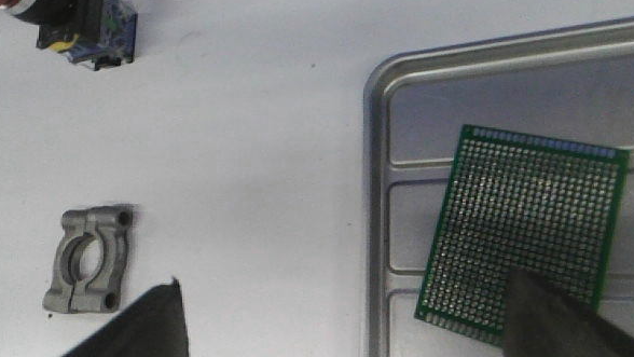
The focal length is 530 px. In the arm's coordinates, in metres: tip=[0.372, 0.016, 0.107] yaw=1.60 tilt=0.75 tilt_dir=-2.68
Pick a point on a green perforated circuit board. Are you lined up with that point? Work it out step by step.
Green perforated circuit board: at (529, 203)
Where the gripper would land if lowered straight down: (441, 327)
Offset right in the picture ≈ 0.036 m
Offset up in the picture ≈ 0.044 m
Picture right, in the arm's axes = (cos(yaw), sin(yaw)) = (cos(1.60), sin(1.60)) = (-0.029, 1.000)
Picture up, in the arm's axes = (-sin(yaw), cos(yaw)) = (-1.000, -0.029)
Move = offset right × picture right + offset up × picture up = 0.036 × (-0.029, 1.000) + 0.044 × (-1.000, -0.029) = (-0.045, 0.035) m
Target = tip + move = (0.372, 0.016) + (-0.045, 0.035) = (0.327, 0.051) m
Distance to move = √((-0.045)² + 0.035²) = 0.057 m
Lined up (within 0.02 m)? 0.057 ≥ 0.02, so no
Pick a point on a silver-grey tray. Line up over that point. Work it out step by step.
Silver-grey tray: at (602, 84)
Where the gripper would land if lowered straight down: (441, 327)
Offset right in the picture ≈ 0.068 m
Offset up in the picture ≈ 0.087 m
Picture right, in the arm's axes = (cos(yaw), sin(yaw)) = (cos(1.60), sin(1.60)) = (-0.029, 1.000)
Picture up, in the arm's axes = (-sin(yaw), cos(yaw)) = (-1.000, -0.029)
Move = offset right × picture right + offset up × picture up = 0.068 × (-0.029, 1.000) + 0.087 × (-1.000, -0.029) = (-0.089, 0.065) m
Target = tip + move = (0.372, 0.016) + (-0.089, 0.065) = (0.283, 0.081) m
Distance to move = √((-0.089)² + 0.065²) = 0.110 m
Lined up already (within 0.02 m)? 0.110 ≥ 0.02, so no
